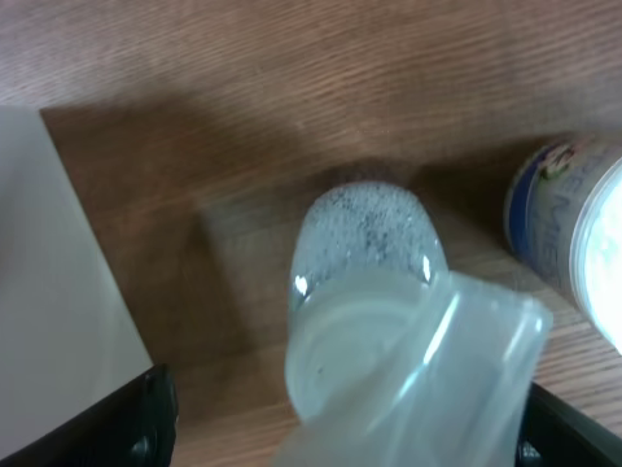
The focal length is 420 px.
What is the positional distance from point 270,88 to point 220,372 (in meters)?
0.16

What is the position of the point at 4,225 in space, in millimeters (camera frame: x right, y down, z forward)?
(-126, -4, 181)

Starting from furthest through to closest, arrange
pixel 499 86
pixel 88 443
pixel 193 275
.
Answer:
pixel 193 275 → pixel 499 86 → pixel 88 443

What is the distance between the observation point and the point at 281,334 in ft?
0.76

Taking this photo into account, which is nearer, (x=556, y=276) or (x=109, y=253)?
(x=556, y=276)

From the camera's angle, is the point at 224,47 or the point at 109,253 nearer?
the point at 224,47

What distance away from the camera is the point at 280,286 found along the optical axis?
0.735 feet

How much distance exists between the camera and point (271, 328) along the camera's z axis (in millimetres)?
231

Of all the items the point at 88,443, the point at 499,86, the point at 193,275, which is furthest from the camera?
the point at 193,275

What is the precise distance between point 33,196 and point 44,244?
0.02 metres

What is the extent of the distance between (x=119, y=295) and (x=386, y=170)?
0.16 metres

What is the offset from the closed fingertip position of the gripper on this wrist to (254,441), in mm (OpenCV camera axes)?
(-40, 87, 154)

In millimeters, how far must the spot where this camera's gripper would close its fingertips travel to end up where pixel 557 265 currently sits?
93

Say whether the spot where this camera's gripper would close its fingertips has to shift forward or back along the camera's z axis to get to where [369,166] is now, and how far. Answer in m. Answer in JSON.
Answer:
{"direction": "forward", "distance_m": 0.109}

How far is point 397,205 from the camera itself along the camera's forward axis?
0.11m

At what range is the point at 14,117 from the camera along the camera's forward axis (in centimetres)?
20.5

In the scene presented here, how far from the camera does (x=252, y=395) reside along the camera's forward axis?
9.52 inches

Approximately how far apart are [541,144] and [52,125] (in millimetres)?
241

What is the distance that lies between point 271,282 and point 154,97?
108mm

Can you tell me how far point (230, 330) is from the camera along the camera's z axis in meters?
0.23

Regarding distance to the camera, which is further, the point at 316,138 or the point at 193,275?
the point at 193,275

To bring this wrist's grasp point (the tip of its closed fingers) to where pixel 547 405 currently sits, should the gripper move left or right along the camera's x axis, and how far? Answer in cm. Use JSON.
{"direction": "right", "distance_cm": 3.4}

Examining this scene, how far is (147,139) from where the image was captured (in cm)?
21.6

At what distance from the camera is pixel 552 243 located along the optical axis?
14.2cm

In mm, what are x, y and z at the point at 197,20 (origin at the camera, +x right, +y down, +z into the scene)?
(-53, -100, 199)

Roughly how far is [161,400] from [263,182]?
0.14 metres

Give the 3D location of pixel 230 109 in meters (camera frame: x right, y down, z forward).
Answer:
(-0.039, -0.060, 0.207)
